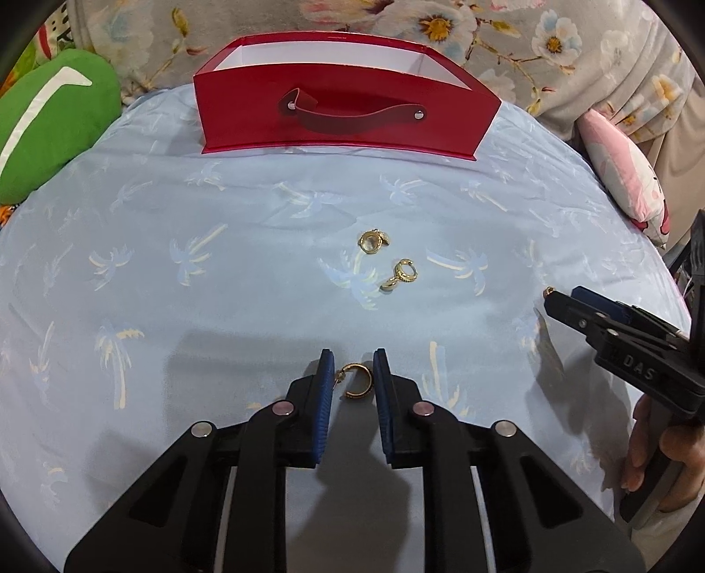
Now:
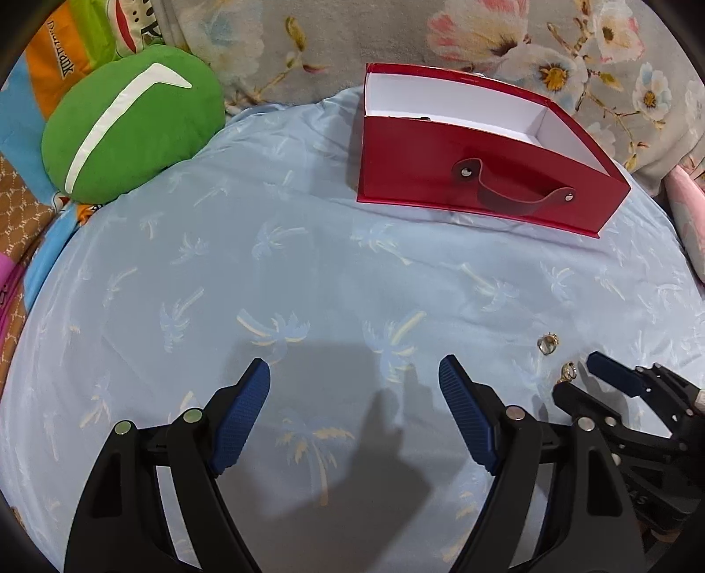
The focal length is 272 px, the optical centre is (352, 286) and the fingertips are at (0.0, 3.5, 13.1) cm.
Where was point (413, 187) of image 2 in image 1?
[248, 130]
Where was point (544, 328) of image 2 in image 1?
[368, 228]
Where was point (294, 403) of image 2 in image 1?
[110, 313]
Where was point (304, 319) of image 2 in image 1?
[131, 247]
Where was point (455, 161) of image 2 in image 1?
[280, 97]
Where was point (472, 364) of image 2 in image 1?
[266, 263]
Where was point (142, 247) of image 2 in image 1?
[40, 226]
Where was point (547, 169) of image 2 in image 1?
[381, 88]
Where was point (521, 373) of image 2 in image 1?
[329, 271]
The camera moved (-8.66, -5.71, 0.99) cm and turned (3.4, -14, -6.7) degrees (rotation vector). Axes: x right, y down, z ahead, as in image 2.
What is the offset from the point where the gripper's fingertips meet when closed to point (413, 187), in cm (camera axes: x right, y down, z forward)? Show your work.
Same point in image 1: (248, 130)
Lens distortion: too large to triangulate
Estimated depth ≈ 24.2 cm
Right of the camera ≈ 5.8 cm
Down from the camera ≈ -9.4 cm
Offset = (right, down, depth) - fingertips = (5.8, -9.4, 24.2) - (0.0, 3.5, 13.1) = (5.8, -12.9, 11.1) cm
Between the fingers? no
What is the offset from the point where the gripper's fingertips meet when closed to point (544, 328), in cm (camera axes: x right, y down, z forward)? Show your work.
Same point in image 1: (368, 228)
Lens distortion: too large to triangulate
Estimated depth ≈ 17.0 cm
Right of the camera ≈ 14.8 cm
Down from the camera ≈ 3.2 cm
Offset = (right, down, depth) - fingertips = (14.8, 3.2, 17.0) - (0.0, 3.5, 13.1) = (14.8, -0.3, 3.9) cm
Between the fingers? no
